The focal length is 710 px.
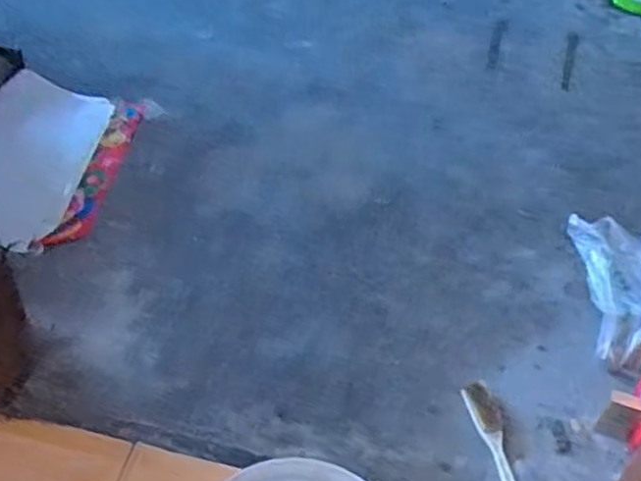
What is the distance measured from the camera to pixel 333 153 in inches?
63.17

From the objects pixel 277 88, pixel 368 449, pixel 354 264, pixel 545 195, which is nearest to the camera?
pixel 368 449

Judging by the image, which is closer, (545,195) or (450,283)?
(450,283)

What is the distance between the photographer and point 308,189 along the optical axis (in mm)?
1513

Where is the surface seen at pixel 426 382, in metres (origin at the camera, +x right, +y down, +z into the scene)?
(0.179, 0.240, 1.193)

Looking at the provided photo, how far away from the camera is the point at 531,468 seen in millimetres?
1059

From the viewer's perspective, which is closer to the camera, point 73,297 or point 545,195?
point 73,297

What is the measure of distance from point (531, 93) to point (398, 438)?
991mm

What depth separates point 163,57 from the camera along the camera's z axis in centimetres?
171.4

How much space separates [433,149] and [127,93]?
2.259 feet

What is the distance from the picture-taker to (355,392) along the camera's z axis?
118.6cm

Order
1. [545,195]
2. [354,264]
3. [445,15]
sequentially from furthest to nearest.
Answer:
[445,15] > [545,195] > [354,264]

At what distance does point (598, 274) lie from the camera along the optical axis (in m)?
1.221

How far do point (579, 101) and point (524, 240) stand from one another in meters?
0.513

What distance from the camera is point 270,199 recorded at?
1475 millimetres

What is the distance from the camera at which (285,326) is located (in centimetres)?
124.7

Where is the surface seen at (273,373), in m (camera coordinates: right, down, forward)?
(-0.079, 0.223, 1.189)

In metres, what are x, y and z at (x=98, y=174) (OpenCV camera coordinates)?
(-0.436, -0.130, 1.392)

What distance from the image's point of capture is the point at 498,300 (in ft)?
4.283

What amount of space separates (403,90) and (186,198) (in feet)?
2.109

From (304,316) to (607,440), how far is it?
20.90 inches

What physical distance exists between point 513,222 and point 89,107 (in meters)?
1.042

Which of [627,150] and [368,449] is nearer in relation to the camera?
[368,449]
